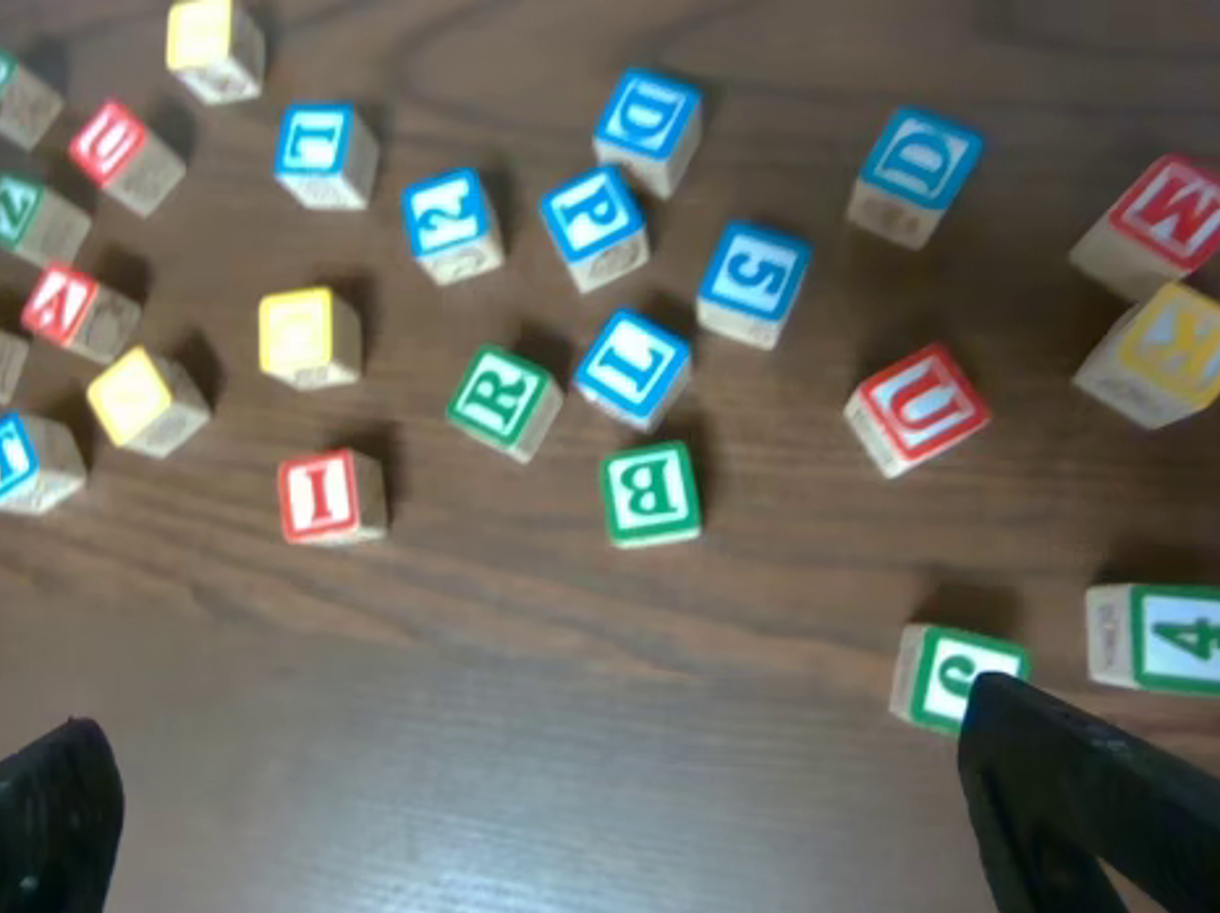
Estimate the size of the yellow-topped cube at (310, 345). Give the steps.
Real size: about 3.9 cm
Endpoints: (310, 289), (310, 388)
Size in pixels = 388 - 289 = 99 px
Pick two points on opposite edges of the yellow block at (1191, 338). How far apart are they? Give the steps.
Real size: about 3.1 cm
Endpoints: (1160, 389), (1214, 302)
Size in pixels = sqrt((1214 - 1160)^2 + (389 - 302)^2) = 102 px
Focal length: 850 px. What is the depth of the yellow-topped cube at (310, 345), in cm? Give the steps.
Distance = focal length * real size / size in pixels = 850 * 3.9 / 99 = 33.5 cm
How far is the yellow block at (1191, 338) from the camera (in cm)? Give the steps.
Distance = focal length * real size / size in pixels = 850 * 3.1 / 102 = 25.8 cm
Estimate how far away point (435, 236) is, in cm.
32.0
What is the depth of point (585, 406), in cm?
32.6
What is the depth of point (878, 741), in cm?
28.4
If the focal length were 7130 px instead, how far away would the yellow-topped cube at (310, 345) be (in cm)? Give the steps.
Distance = focal length * real size / size in pixels = 7130 * 3.9 / 99 = 280.9 cm
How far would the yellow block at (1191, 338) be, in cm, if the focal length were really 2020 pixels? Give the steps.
Distance = focal length * real size / size in pixels = 2020 * 3.1 / 102 = 61.4 cm
